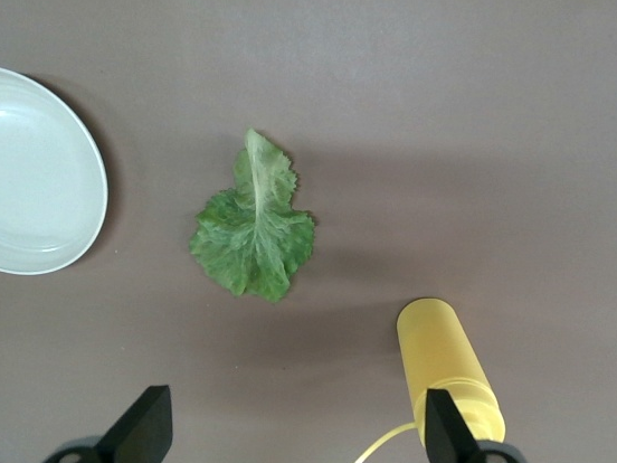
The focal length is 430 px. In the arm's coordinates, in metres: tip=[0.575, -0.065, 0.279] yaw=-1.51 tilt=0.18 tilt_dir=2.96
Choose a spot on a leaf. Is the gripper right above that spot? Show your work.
Leaf: at (250, 243)
Spot straight below the gripper: (329, 221)
Gap right in the picture ≈ -0.077 m
Gap up in the picture ≈ -0.018 m
Picture right, in the arm's axes = (cos(yaw), sin(yaw)) = (cos(-1.51), sin(-1.51)) = (0.061, -0.998)
Picture up, in the arm's axes = (-sin(yaw), cos(yaw)) = (0.998, 0.061)
Move = gap right · picture right + gap up · picture up = -0.077 · (0.061, -0.998) + (-0.018) · (0.998, 0.061) = (-0.023, 0.076) m
Target = tip + move = (0.575, -0.065) + (-0.023, 0.076) = (0.552, 0.011) m
Distance to move = √((-0.023)² + 0.076²) = 0.079 m
Lined up (within 0.02 m)? 0.079 ≥ 0.02, so no
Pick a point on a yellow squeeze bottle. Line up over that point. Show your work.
Yellow squeeze bottle: at (436, 351)
Spot straight below the gripper: (329, 221)
Gap right in the picture ≈ 0.092 m
Gap up in the picture ≈ -0.088 m
Picture right, in the arm's axes = (cos(yaw), sin(yaw)) = (cos(-1.51), sin(-1.51)) = (0.061, -0.998)
Picture up, in the arm's axes = (-sin(yaw), cos(yaw)) = (0.998, 0.061)
Move = gap right · picture right + gap up · picture up = 0.092 · (0.061, -0.998) + (-0.088) · (0.998, 0.061) = (-0.082, -0.097) m
Target = tip + move = (0.575, -0.065) + (-0.082, -0.097) = (0.493, -0.162) m
Distance to move = √((-0.082)² + (-0.097)²) = 0.127 m
Already lined up (within 0.02 m)? 0.127 ≥ 0.02, so no
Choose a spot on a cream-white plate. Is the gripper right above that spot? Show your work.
Cream-white plate: at (39, 181)
Spot straight below the gripper: (329, 221)
Gap right in the picture ≈ -0.289 m
Gap up in the picture ≈ 0.043 m
Picture right, in the arm's axes = (cos(yaw), sin(yaw)) = (cos(-1.51), sin(-1.51)) = (0.061, -0.998)
Picture up, in the arm's axes = (-sin(yaw), cos(yaw)) = (0.998, 0.061)
Move = gap right · picture right + gap up · picture up = -0.289 · (0.061, -0.998) + 0.043 · (0.998, 0.061) = (0.025, 0.291) m
Target = tip + move = (0.575, -0.065) + (0.025, 0.291) = (0.600, 0.226) m
Distance to move = √(0.025² + 0.291²) = 0.292 m
Lined up (within 0.02 m)? 0.292 ≥ 0.02, so no
